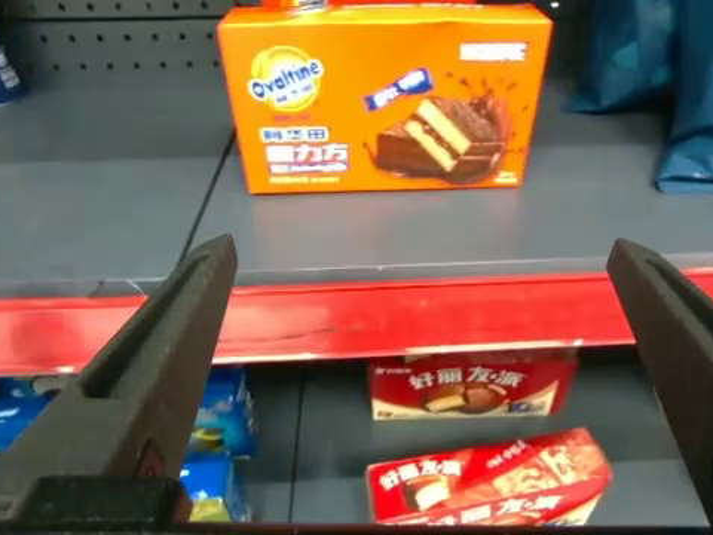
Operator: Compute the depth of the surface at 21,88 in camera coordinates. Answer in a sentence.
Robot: The depth is 18 inches.
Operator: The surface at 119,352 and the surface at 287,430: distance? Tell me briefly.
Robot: 24 inches or so.
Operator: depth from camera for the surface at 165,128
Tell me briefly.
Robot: 16 inches.
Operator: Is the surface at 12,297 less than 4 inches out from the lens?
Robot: nope
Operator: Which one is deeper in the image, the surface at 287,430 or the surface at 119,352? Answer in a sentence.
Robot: The farther one is the surface at 287,430.
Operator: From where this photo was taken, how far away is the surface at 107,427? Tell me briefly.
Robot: About 3 inches.
